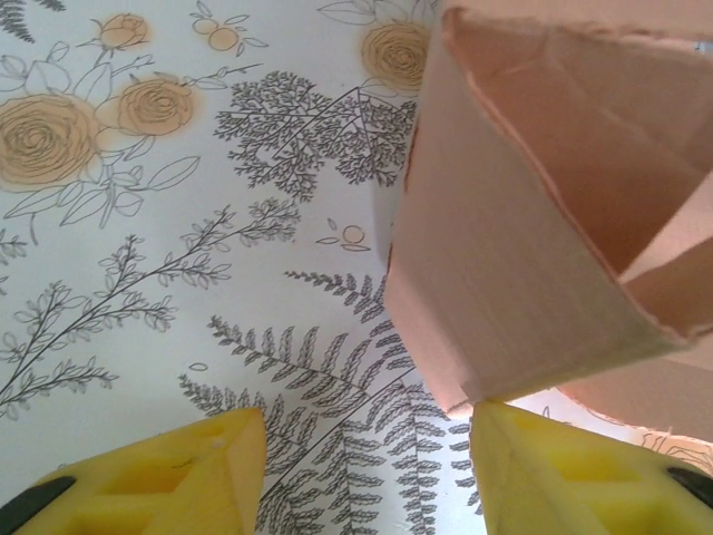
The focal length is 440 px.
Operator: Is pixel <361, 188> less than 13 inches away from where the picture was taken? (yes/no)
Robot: Yes
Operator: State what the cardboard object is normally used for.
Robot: Holding or packing things.
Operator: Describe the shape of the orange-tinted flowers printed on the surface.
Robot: They are roughly round, with layered petals.
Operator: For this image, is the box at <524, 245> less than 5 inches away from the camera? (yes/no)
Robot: Yes
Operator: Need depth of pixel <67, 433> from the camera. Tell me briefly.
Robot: Roughly 4.8 inches.
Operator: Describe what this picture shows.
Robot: Two yellow gripper fingers reach toward an open brown cardboard box on a white surface printed with orange flowers, ferns and leafy sprigs.
